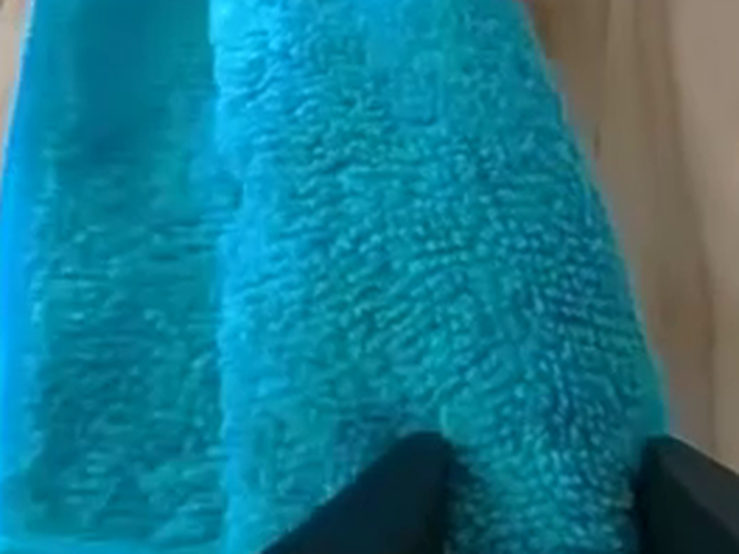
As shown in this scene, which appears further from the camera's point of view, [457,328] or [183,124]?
[183,124]

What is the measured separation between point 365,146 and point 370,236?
13 millimetres

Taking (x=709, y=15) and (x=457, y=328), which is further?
(x=709, y=15)

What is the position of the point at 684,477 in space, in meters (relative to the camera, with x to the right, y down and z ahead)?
(0.032, 0.020, 0.088)

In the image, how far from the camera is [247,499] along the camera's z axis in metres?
0.103

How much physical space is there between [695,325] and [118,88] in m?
0.092

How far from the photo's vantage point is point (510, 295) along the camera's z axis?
104mm

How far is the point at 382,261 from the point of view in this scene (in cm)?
11.0

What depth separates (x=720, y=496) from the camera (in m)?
0.083

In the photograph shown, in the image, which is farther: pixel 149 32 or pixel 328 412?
pixel 149 32

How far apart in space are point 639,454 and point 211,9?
9.4 centimetres

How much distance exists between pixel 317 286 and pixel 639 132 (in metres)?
0.056

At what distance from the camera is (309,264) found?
0.112 metres

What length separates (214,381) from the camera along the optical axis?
4.68 inches

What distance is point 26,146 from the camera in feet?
0.444

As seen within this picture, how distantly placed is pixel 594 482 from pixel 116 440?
5.9 cm

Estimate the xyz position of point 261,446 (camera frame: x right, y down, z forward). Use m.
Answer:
(-0.012, 0.019, 0.104)

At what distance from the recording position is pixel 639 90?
5.32 inches

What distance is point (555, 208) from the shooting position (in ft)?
0.363

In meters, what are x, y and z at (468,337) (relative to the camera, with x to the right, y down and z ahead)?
(0.012, 0.007, 0.103)

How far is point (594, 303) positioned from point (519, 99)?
3.0cm
